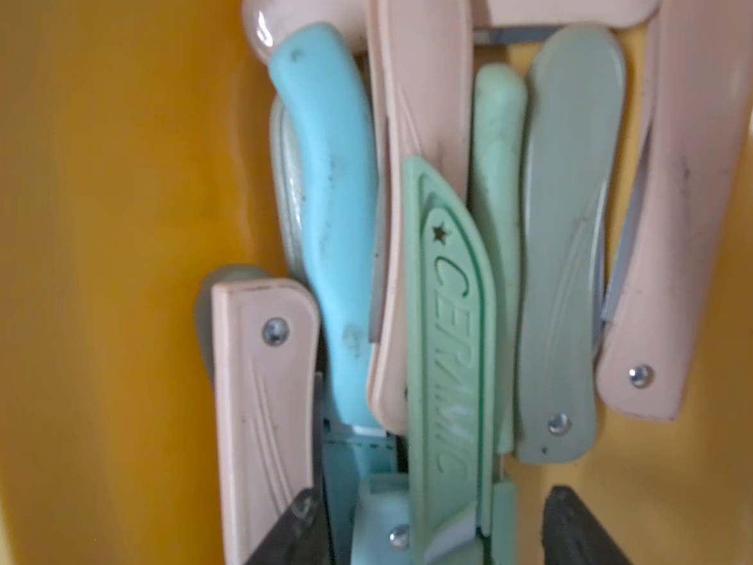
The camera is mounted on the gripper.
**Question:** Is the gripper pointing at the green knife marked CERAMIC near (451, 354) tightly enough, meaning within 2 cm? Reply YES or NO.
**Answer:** NO

